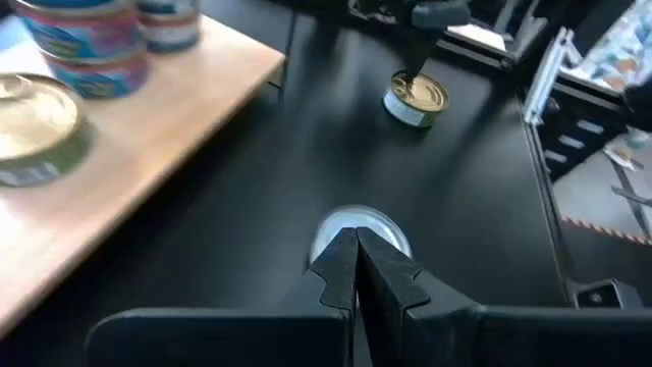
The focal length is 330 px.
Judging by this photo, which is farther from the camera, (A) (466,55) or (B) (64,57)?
(A) (466,55)

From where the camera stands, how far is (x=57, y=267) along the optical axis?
215 millimetres

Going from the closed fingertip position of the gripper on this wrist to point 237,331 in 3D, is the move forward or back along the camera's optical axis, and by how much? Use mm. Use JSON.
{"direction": "back", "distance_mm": 76}

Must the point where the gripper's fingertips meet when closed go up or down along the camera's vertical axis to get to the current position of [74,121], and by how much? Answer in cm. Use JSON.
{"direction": "up", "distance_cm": 6.9}

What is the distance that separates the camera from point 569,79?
0.627 metres

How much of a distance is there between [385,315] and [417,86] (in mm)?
435

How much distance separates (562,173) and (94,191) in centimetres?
82.0

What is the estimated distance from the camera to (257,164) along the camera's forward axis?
0.355 meters

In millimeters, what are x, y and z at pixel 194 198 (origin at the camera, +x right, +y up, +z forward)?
(-128, -11, 315)

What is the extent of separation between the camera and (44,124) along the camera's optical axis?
0.240m

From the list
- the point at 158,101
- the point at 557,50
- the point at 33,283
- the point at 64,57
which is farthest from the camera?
the point at 557,50

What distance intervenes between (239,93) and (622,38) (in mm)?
3312

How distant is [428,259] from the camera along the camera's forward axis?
33.8cm

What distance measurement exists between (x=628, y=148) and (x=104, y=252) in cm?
301.9

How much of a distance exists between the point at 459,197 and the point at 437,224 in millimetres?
58

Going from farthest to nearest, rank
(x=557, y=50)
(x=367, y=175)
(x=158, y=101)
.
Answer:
(x=557, y=50) → (x=367, y=175) → (x=158, y=101)

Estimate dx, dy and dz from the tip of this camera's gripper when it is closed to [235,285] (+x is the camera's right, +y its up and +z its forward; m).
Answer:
(-0.088, -0.064, 0.168)

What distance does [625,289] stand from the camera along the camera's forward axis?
0.308m

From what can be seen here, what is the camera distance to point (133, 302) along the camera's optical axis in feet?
0.827

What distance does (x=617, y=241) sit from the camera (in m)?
1.698

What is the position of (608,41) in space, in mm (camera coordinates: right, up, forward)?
(2229, 1156, 2597)

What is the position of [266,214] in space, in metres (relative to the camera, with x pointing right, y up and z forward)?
(-0.060, -0.027, 0.323)

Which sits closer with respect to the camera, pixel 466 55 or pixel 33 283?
pixel 33 283

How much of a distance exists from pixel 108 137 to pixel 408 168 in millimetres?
313

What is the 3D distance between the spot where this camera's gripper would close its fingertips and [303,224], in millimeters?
221

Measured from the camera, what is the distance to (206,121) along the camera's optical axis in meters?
0.319

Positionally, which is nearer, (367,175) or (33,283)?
(33,283)
